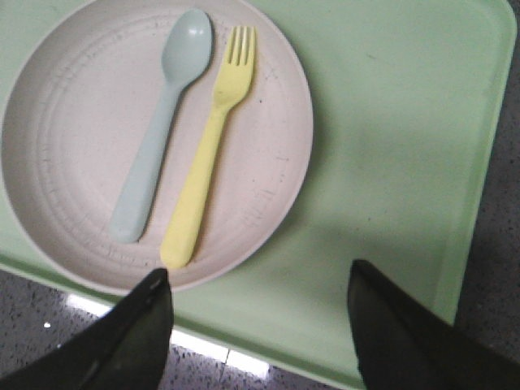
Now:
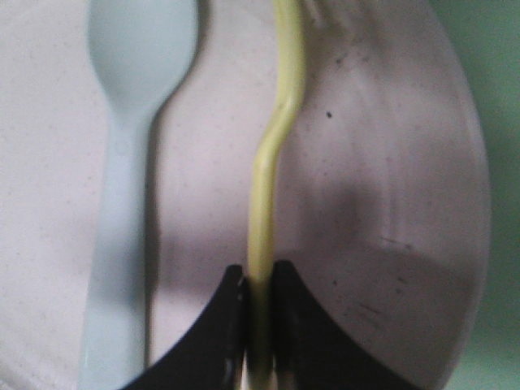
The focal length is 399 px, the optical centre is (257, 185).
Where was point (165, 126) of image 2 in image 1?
[186, 96]
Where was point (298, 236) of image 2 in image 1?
[239, 154]
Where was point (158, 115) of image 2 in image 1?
[185, 89]
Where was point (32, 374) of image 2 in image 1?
[86, 212]
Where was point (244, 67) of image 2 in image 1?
[226, 76]
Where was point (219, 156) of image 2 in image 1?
[208, 113]
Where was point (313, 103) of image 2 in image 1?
[254, 95]
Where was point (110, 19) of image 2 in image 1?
[174, 48]
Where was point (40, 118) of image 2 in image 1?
[130, 87]
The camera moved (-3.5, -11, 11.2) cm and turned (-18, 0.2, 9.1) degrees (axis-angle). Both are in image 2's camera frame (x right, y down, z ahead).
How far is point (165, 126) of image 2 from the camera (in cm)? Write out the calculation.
Same point in image 1: (186, 96)
Lens distortion: small
With the camera's turn undone = (186, 96) rotated by (18, -0.2, -9.1) degrees = (150, -35)
Shift in y = -35 - 126 = -161 px
Pixels from centre = -35 - 185 = -220 px
Depth = (focal length × move down - pixels from centre × move ahead) / shift = (399 × (-11) - (-220) × 11.2) / (-161) = (-4389 - (-2464)) / (-161) = -1925 / (-161) = 12.0 cm
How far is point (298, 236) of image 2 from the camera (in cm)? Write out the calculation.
Same point in image 1: (239, 154)
Lens distortion: small
With the camera's turn undone = (239, 154) rotated by (18, -0.2, -9.1) degrees = (221, 25)
Shift in y = 25 - 236 = -211 px
Pixels from centre = 25 - 185 = -160 px
Depth = (focal length × move down - pixels from centre × move ahead) / shift = (399 × (-11) - (-160) × 11.2) / (-211) = (-4389 - (-1792)) / (-211) = -2597 / (-211) = 12.3 cm
